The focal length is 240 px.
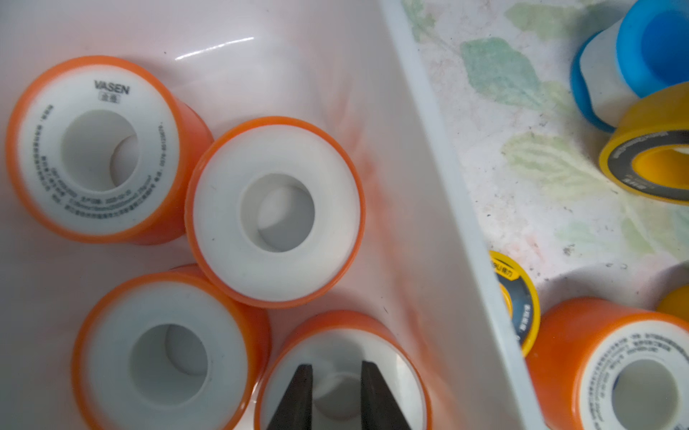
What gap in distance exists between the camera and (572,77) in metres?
0.129

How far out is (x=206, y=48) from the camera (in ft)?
0.388

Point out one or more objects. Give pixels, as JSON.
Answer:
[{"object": "white shallow plastic storage box", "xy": [429, 148]}]

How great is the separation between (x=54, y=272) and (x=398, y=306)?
0.168 meters

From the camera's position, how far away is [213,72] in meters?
0.119

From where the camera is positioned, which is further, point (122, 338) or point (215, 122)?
point (215, 122)

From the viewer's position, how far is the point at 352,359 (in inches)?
3.71

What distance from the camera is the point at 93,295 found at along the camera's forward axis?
0.379ft

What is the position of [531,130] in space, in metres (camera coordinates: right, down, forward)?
(0.104, -0.049, 0.128)

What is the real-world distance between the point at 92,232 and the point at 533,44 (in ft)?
0.729

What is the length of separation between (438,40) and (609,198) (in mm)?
121

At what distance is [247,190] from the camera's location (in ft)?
0.308

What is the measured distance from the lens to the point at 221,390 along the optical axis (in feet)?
0.300

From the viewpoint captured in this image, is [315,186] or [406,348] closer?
[315,186]

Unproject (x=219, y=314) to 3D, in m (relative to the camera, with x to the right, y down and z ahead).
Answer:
(-0.045, 0.030, 0.092)

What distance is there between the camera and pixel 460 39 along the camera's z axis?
0.127 m

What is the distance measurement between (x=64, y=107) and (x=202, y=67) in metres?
0.056

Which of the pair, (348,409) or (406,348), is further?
(406,348)
